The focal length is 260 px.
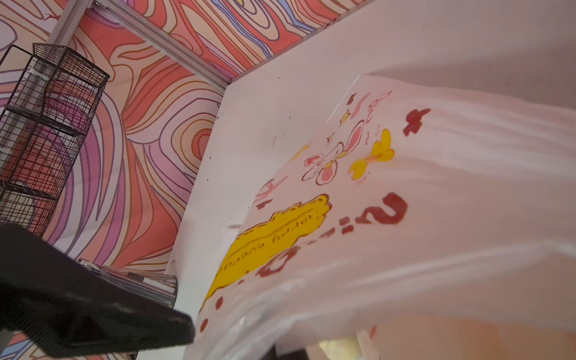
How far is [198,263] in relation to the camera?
0.528 meters

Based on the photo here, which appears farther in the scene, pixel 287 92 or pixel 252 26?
pixel 252 26

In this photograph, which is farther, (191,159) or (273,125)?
(191,159)

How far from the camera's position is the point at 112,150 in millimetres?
615

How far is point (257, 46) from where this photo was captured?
62.9 cm

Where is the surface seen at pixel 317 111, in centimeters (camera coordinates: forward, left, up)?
(40.9, -4.5, 10.1)

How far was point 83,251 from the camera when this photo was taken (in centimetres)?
57.5

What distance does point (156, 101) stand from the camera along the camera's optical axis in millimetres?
679

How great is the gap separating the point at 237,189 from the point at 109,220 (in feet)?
1.158

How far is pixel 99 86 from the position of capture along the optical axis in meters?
0.542

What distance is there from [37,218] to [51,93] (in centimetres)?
24.8

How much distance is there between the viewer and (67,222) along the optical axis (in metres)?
0.558

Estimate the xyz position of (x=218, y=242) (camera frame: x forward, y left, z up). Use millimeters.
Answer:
(494, 134, -111)

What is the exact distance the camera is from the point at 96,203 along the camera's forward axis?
1.947 ft

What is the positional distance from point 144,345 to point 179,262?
20.25 inches

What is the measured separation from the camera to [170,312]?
0.395 feet

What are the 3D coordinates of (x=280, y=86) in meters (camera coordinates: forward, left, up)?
(0.530, 0.018, 0.180)

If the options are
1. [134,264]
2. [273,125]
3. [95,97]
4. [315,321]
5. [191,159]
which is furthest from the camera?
[191,159]

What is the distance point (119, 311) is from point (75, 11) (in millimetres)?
717

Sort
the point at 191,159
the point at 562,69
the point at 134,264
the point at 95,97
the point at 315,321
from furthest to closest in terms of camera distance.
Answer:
the point at 191,159 → the point at 134,264 → the point at 95,97 → the point at 562,69 → the point at 315,321

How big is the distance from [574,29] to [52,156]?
811 millimetres

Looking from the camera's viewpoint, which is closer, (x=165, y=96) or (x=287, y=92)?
(x=287, y=92)

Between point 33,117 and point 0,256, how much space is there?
0.594 metres
